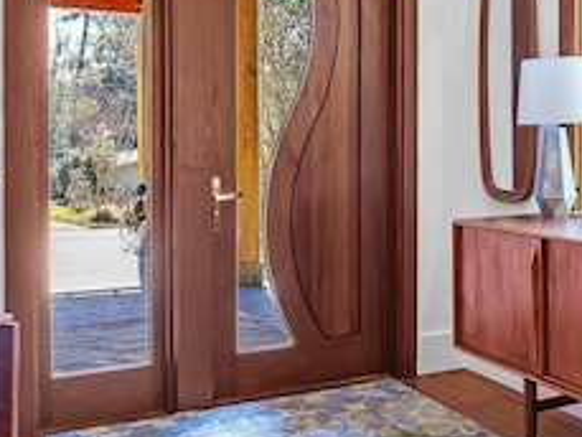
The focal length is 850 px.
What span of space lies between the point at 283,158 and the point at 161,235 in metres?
0.63

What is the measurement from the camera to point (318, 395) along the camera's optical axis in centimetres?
393

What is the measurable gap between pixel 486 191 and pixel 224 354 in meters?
1.37

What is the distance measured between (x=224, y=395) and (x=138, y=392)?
1.20 ft

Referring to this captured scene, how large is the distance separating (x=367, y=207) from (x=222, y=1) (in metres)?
1.19

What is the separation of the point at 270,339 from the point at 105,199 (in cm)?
97

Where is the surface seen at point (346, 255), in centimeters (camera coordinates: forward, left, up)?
(411, -28, -17)

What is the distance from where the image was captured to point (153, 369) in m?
3.81

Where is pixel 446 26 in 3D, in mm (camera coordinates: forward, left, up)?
(4039, -760, 939)

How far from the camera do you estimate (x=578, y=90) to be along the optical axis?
118 inches

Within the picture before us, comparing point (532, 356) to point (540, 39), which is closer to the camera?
point (532, 356)

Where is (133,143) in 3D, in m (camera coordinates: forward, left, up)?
(3.71, 0.65, 0.33)

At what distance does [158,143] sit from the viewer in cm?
371

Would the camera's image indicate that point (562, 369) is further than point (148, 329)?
No

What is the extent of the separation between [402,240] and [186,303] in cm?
105

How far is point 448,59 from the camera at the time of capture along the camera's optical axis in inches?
160

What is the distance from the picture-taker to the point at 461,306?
3.33m

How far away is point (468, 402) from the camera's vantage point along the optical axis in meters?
3.73

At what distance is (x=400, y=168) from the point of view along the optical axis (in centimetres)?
407

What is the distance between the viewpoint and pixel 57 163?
3.61 meters
